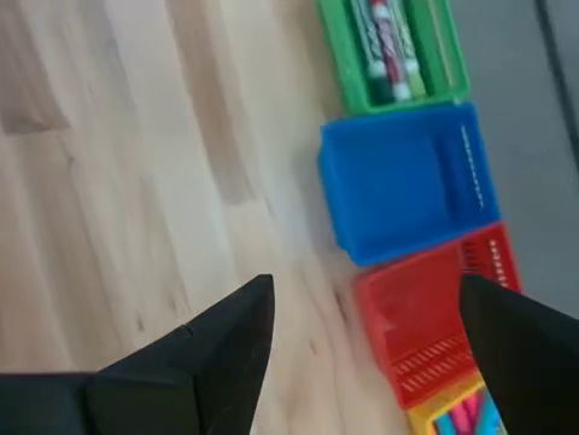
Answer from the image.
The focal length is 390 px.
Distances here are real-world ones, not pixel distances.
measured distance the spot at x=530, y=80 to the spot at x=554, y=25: 12.7 in.
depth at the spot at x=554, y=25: 63.5 in.
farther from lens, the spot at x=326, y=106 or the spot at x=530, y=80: The spot at x=530, y=80.
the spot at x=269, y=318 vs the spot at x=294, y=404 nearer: The spot at x=269, y=318.
